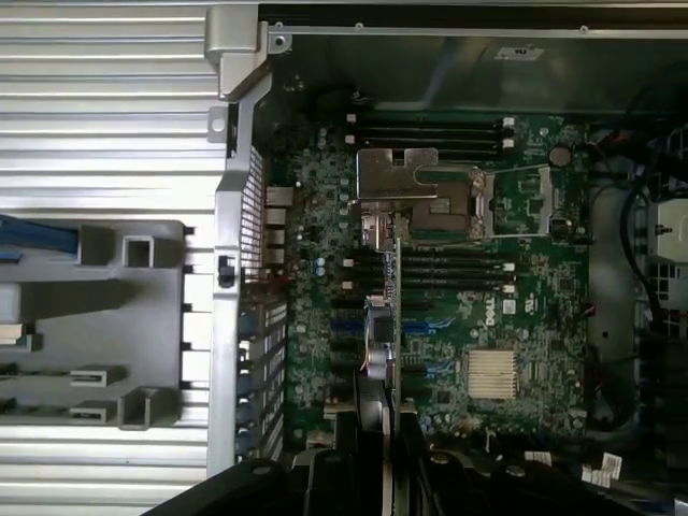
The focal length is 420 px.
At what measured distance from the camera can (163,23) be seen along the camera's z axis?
441mm

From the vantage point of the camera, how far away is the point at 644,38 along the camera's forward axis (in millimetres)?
270

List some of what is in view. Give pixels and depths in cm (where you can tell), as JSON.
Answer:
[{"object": "gpu", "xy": [387, 334]}, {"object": "motherboard", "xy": [505, 312], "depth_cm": 40.1}]

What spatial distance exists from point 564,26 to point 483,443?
347 mm

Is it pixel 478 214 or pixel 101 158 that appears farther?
pixel 101 158

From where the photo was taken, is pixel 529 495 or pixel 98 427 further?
pixel 98 427

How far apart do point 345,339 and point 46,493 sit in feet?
1.146

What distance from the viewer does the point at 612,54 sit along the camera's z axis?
0.959ft

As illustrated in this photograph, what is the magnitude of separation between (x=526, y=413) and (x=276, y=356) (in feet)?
0.792

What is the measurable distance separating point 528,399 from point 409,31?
0.334 metres

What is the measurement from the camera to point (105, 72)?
0.443 m

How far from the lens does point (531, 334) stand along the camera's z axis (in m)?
0.401

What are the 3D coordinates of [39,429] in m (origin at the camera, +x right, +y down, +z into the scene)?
(-0.315, 0.172, 0.433)

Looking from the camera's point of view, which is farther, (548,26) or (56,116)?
(56,116)

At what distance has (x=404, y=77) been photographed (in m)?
0.343

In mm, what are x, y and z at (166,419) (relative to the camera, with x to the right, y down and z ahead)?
(-175, 155, 415)

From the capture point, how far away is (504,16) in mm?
270

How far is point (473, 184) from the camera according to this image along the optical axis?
40.3 cm
